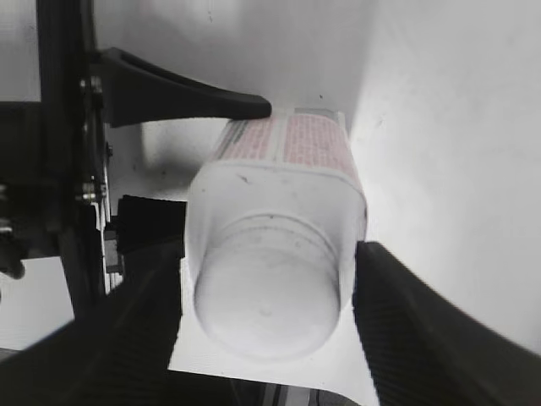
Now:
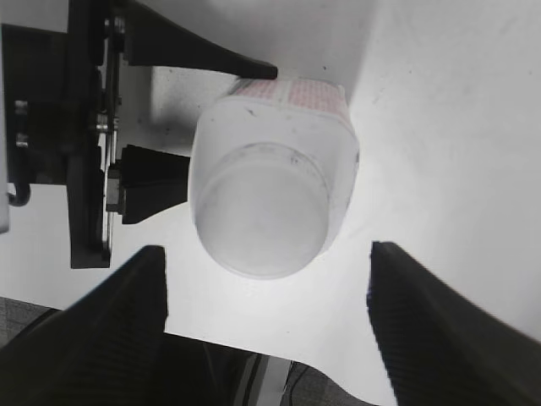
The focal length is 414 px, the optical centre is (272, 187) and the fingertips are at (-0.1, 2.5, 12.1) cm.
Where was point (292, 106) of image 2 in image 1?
[289, 166]
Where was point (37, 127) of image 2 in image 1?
[19, 209]
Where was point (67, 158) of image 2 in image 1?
[56, 235]
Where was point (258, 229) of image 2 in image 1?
[262, 315]
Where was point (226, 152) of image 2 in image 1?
[221, 228]
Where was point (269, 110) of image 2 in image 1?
[264, 174]
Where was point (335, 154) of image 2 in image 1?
[339, 216]
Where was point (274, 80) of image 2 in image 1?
[268, 121]
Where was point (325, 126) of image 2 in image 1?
[326, 186]
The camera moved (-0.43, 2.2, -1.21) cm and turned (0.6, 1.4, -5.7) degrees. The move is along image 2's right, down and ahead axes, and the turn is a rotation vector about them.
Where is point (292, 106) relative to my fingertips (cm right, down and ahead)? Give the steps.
In image 1: (289, 166)
Lens distortion: small
Without the rotation = (289, 166) rotated by (-0.6, -1.4, 5.7) degrees = (281, 172)
Disparity in y = 172 - 106 = 66 px
Pixels from centre = 172 - 187 = -15 px
Depth = (focal length * move down - pixels from centre * move ahead) / disparity = (414 * 2.2 - (-15) * (-1.21)) / 66 = (910.8 - 18.15) / 66 = 892.65 / 66 = 13.5 cm
Right of the camera = (x - centre x) * depth / focal length = (292 - 272) * 13.5 / 414 = 0.7 cm
Down from the camera = (y - centre y) * depth / focal length = (106 - 187) * 13.5 / 414 = -2.6 cm
From the fingertips = (right, down, depth) - fingertips = (0.7, -2.6, 13.5) - (-0.1, 2.5, 12.1) = (0.8, -5.1, 1.4) cm
Between the fingers? no
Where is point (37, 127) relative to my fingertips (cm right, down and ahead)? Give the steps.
In image 1: (19, 209)
Lens distortion: small
Without the rotation = (19, 209) rotated by (-0.6, -1.4, 5.7) degrees = (4, 188)
Disparity in y = 188 - 127 = 61 px
Pixels from centre = 188 - 187 = 1 px
Depth = (focal length * move down - pixels from centre * move ahead) / disparity = (414 * 2.2 - 1 * (-1.21)) / 61 = (910.8 - (-1.21)) / 61 = 912.01 / 61 = 15.0 cm
Right of the camera = (x - centre x) * depth / focal length = (37 - 272) * 15.0 / 414 = -8.5 cm
Down from the camera = (y - centre y) * depth / focal length = (127 - 187) * 15.0 / 414 = -2.2 cm
From the fingertips = (right, down, depth) - fingertips = (-8.5, -2.2, 15.0) - (-0.1, 2.5, 12.1) = (-8.4, -4.7, 2.9) cm
Between the fingers? no
